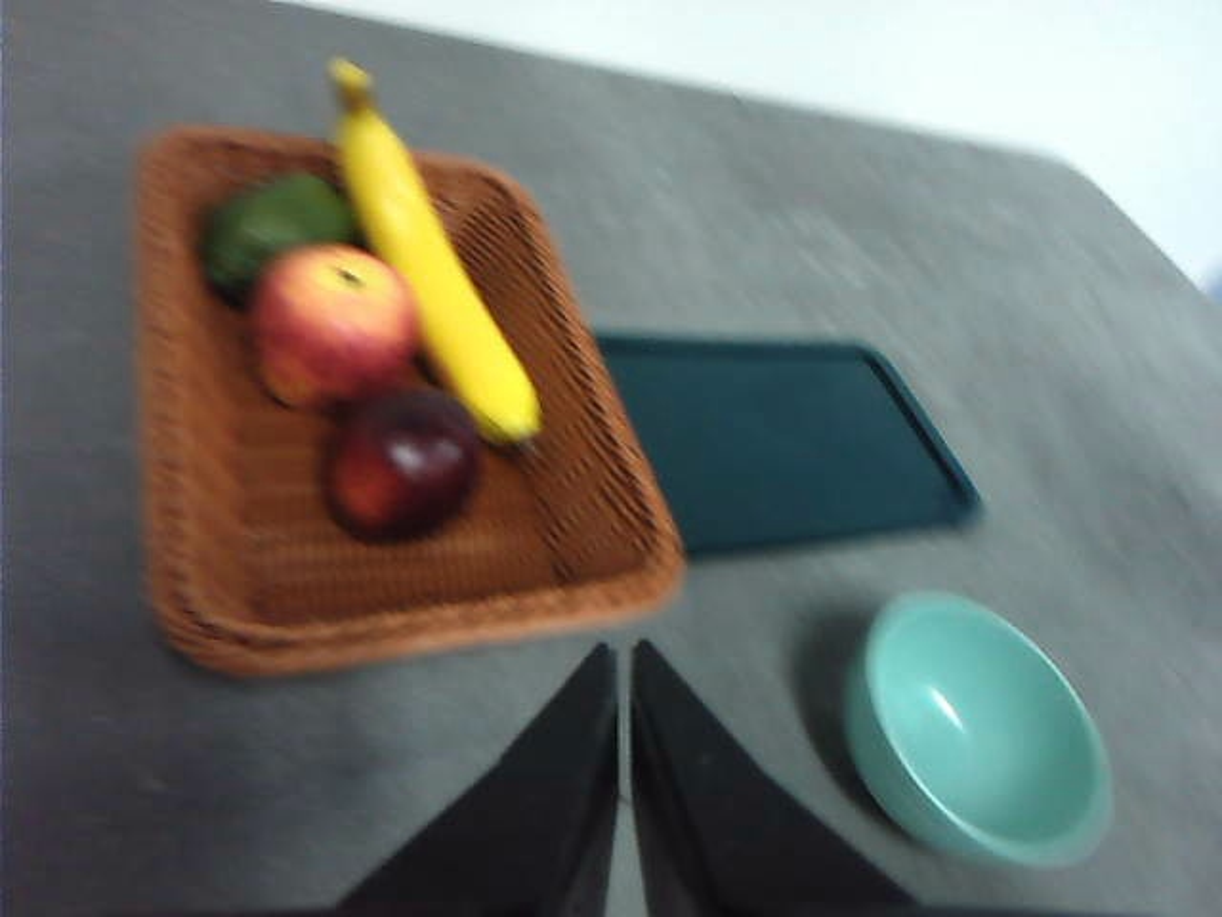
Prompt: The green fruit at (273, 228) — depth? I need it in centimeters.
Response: About 39.6 cm.

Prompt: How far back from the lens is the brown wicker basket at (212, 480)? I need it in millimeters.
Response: About 334 mm.

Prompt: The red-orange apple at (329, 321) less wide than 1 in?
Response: No.

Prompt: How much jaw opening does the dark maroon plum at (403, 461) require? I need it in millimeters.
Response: About 68 mm.

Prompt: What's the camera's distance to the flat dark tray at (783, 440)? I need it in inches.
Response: About 21.0 in.

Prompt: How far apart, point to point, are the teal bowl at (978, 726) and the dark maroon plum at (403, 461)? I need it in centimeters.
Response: About 30.8 cm.

